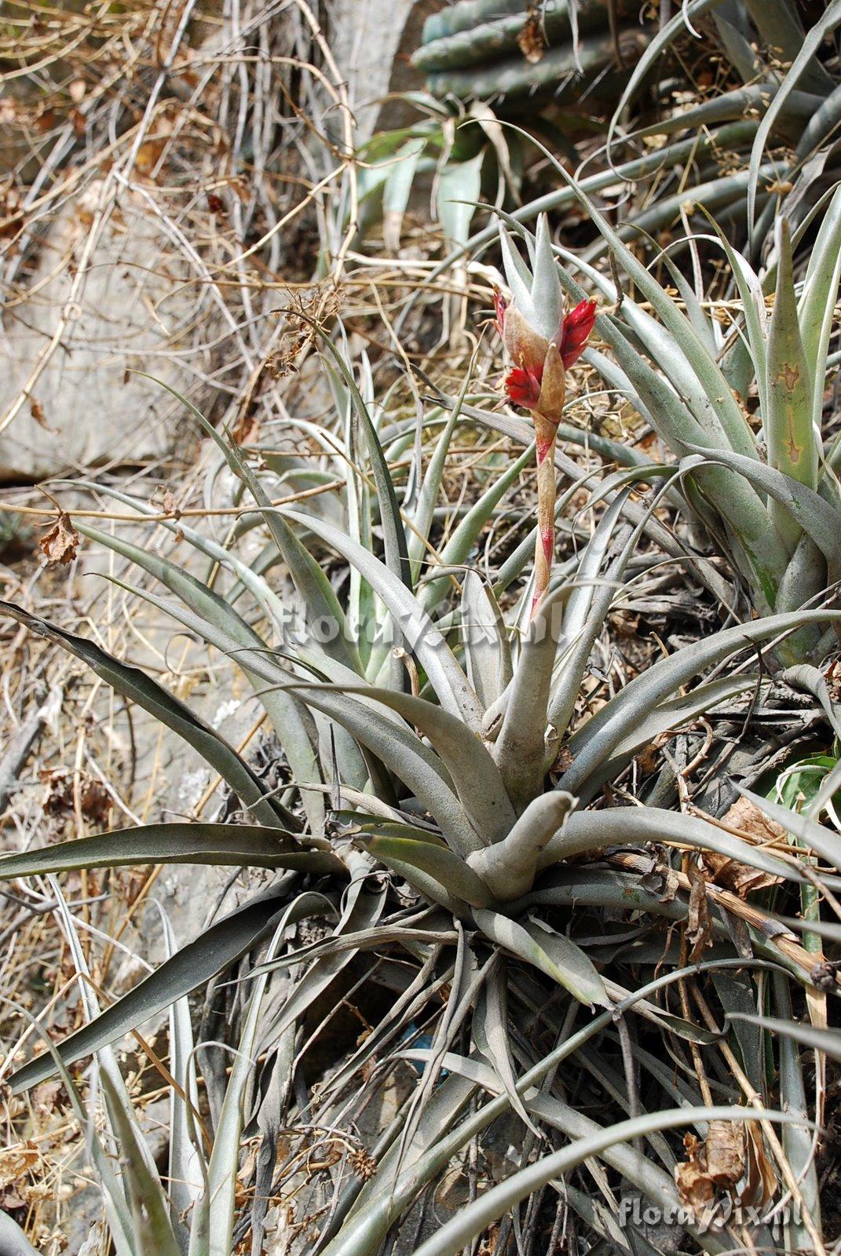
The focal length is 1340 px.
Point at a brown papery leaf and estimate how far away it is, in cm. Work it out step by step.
Pixel: (752, 834)
Edges: (733, 892), (755, 803)
Size in the image = √((755 - 733)² + (892 - 803)²) = 92 px
Actual size ≈ 3.9 cm
Depth = focal length × actual size / size in the image = 1340 × 3.9 / 92 = 56.8 cm
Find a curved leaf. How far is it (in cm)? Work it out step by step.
Pixel: (173, 981)
Edges: (12, 1086), (311, 893)
Size in the image = √((311 - 12)² + (1086 - 893)²) = 356 px
Actual size ≈ 16.1 cm
Depth = focal length × actual size / size in the image = 1340 × 16.1 / 356 = 60.6 cm
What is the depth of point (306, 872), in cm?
65.3
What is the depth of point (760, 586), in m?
0.68
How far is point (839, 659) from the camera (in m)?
0.63
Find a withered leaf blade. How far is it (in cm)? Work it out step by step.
Pixel: (698, 917)
Edges: (696, 868), (696, 962)
Size in the image = 962 - 868 = 94 px
Actual size ≈ 3.9 cm
Depth = focal length × actual size / size in the image = 1340 × 3.9 / 94 = 55.6 cm
